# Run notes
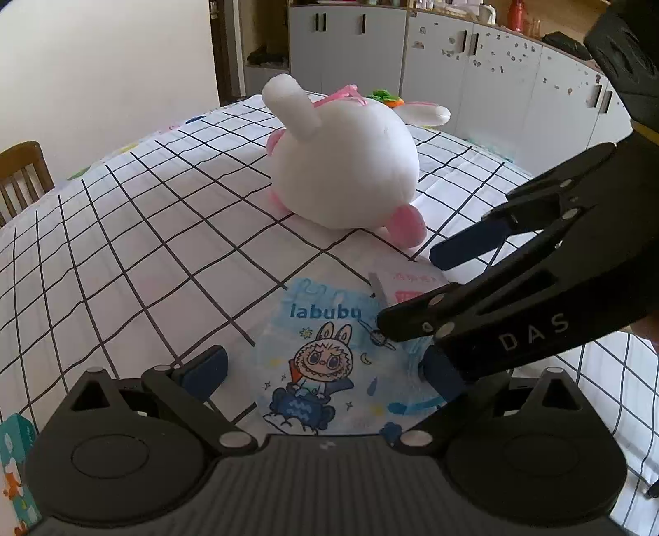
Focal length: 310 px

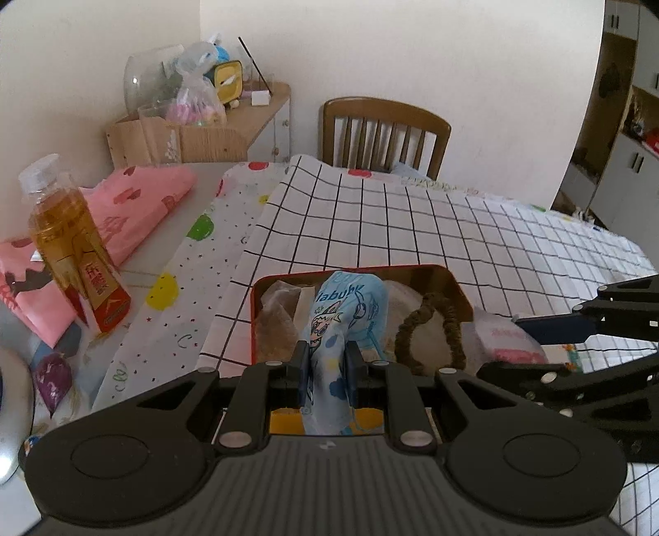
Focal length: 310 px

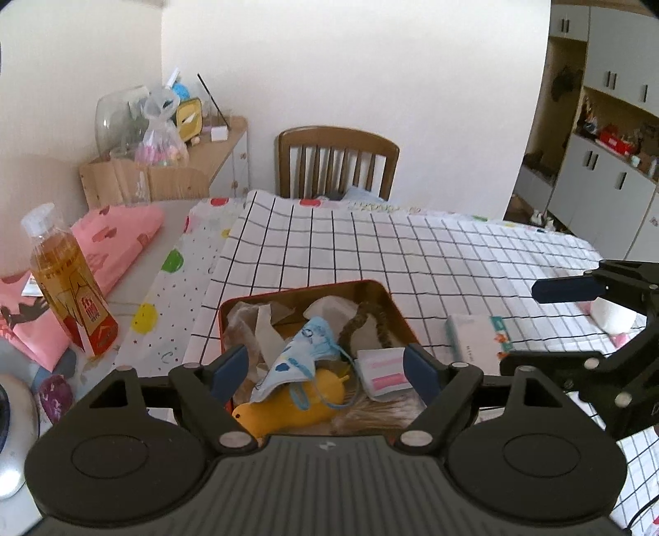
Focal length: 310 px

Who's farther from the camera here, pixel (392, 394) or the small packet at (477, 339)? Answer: Farther: the small packet at (477, 339)
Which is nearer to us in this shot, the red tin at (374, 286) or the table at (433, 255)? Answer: The red tin, by the look of it.
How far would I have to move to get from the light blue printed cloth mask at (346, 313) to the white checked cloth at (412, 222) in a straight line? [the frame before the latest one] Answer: Just about 0.326 m.
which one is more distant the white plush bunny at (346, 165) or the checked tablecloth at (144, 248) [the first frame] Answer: The checked tablecloth.
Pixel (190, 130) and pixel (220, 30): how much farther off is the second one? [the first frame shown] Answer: Around 1.675 m, I think.
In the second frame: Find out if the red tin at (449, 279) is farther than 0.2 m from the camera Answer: yes
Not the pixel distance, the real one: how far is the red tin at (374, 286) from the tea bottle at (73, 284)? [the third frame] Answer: Close to 0.338 m.
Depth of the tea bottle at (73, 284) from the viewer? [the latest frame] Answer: Its depth is about 0.242 m.
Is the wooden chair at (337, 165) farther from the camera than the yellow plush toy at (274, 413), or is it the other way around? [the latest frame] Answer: The wooden chair.
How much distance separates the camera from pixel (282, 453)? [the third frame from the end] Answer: 0.054 m.
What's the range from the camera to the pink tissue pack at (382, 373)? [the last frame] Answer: 0.246 m, roughly.
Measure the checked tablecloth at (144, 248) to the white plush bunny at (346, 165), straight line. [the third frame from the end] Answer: 0.162 m
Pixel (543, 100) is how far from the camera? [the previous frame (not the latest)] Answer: It's 0.885 m away.
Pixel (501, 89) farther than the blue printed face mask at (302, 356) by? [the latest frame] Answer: That's about 0.768 m.
